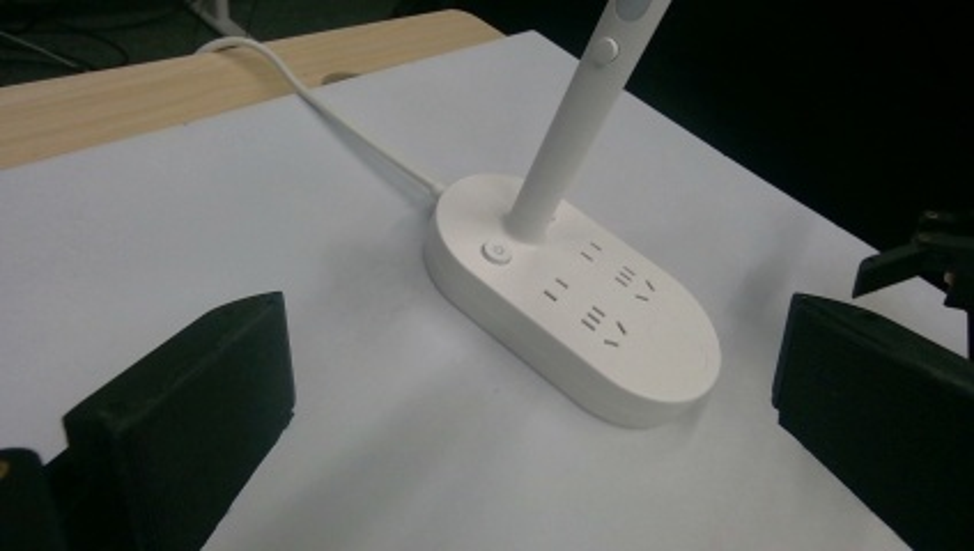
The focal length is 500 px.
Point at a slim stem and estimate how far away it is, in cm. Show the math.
Position in the image: (568, 127)
Endpoints: (562, 102), (602, 124)
Span in pixels = sqrt((602 - 562)**2 + (124 - 102)**2) = 46 px
Real span ~ 2.1 cm
Distance = focal length * real span / span in pixels = 500 * 2.1 / 46 = 22.8 cm
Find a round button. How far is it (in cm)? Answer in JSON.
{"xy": [497, 251], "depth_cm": 26.5}
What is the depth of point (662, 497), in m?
0.239
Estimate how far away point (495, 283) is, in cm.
25.3
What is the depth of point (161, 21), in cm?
165.9
